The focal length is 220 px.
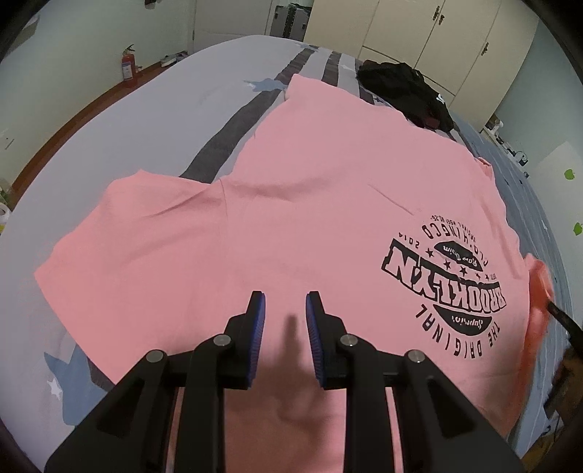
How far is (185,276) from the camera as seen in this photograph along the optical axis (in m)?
0.16

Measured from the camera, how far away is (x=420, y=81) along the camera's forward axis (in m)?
0.46

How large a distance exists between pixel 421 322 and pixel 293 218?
0.16 metres

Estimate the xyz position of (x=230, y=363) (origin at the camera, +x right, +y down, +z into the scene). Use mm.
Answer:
(-20, 46, 72)

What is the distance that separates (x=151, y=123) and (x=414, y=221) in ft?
1.30

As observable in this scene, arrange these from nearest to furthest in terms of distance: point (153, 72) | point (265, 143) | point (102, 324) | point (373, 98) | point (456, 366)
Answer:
point (102, 324), point (456, 366), point (265, 143), point (373, 98), point (153, 72)

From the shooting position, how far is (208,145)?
10.02 inches

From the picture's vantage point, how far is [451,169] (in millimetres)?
360

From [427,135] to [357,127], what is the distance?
0.740 feet

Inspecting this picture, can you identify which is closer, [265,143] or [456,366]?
[456,366]

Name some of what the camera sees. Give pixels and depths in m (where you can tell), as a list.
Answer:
- black garment (405, 91): 0.458 m
- fire extinguisher (127, 65)
- pink T-shirt (291, 203): 0.218 m
- bed (145, 145): 0.240 m

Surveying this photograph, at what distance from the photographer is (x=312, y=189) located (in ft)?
0.77

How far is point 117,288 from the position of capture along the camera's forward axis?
144mm

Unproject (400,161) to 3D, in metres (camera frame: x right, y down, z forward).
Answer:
(0.189, -0.126, 0.318)

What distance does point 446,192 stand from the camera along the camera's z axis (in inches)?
12.21

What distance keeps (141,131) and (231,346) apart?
0.33 m

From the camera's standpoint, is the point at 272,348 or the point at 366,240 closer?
the point at 272,348

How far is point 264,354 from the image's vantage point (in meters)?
0.14
